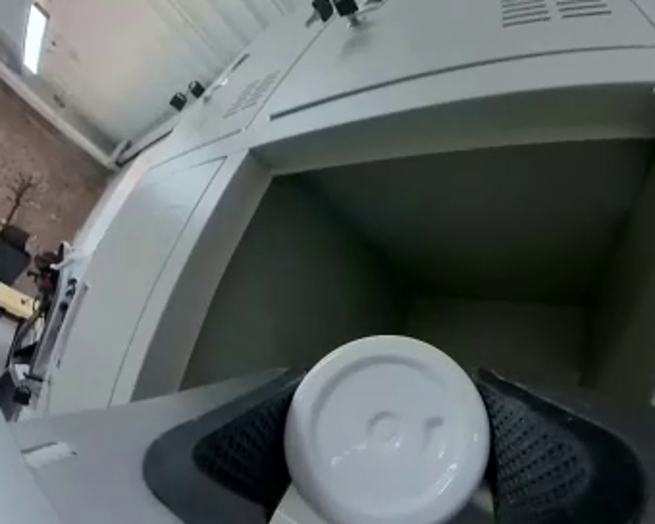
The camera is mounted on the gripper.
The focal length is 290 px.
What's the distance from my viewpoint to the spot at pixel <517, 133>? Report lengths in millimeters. 105 millimeters.
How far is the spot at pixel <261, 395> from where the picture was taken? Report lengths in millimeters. 78 millimeters.
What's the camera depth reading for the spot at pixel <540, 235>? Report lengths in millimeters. 210 millimeters.
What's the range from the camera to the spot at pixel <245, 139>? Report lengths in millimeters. 218 millimeters.
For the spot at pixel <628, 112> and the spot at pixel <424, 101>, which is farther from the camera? The spot at pixel <424, 101>.
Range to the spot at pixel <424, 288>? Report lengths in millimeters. 465 millimeters.
